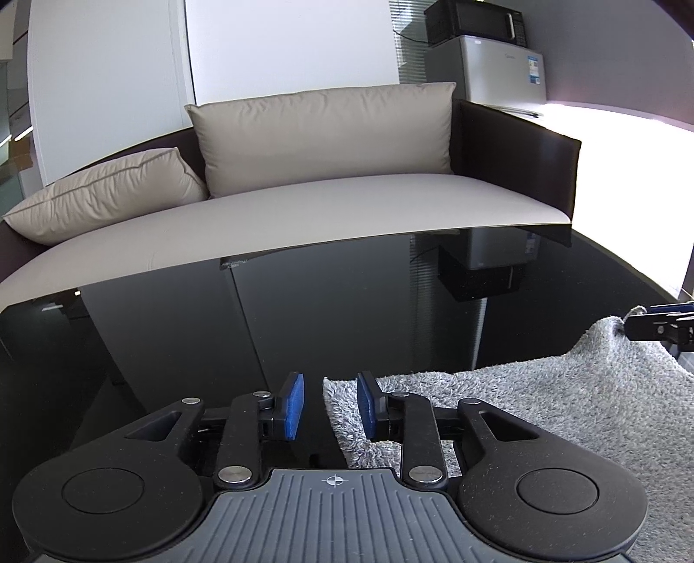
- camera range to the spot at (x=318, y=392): 0.21m
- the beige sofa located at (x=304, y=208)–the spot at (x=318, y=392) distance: 0.58m
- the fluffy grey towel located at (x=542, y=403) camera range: 0.17m
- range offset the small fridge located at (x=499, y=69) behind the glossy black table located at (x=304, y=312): 0.71m
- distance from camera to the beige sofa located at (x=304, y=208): 0.72m
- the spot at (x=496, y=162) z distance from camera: 0.93m
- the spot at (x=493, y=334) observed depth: 0.24m
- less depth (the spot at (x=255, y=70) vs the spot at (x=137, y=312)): the spot at (x=137, y=312)
